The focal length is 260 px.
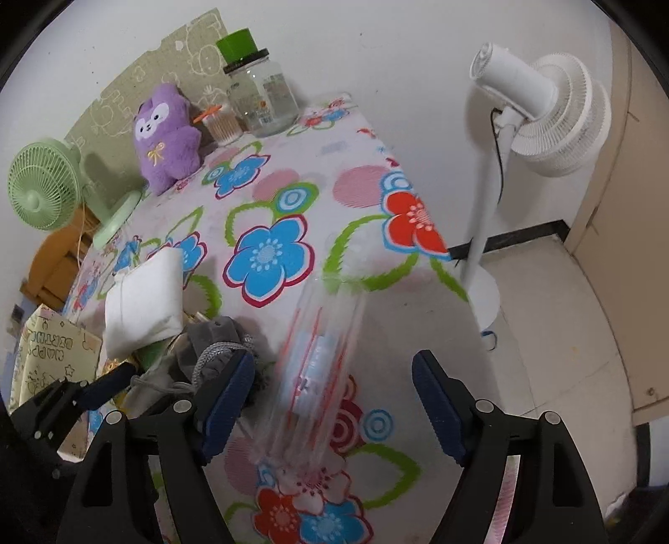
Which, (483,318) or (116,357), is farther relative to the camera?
(483,318)

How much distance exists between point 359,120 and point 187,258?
275mm

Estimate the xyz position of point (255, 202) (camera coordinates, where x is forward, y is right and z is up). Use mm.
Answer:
(245, -79, 85)

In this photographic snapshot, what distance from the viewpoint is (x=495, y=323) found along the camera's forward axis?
0.80m

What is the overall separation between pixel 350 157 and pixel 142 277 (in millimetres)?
222

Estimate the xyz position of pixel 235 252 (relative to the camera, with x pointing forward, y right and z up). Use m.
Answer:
(0.211, -0.084, 0.029)

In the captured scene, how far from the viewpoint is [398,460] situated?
0.10 meters

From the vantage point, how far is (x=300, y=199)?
8.81 inches

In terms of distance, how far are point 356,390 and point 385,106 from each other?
544 millimetres

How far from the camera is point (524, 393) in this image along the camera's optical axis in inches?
24.91

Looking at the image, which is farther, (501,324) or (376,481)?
(501,324)

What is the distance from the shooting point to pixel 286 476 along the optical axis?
0.355 ft

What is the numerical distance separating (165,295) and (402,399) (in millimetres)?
158

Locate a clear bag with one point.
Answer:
[322, 356]

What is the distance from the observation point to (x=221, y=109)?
32.5 cm

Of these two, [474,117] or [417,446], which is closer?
[417,446]

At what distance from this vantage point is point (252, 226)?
0.22 meters

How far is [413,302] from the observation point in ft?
0.47
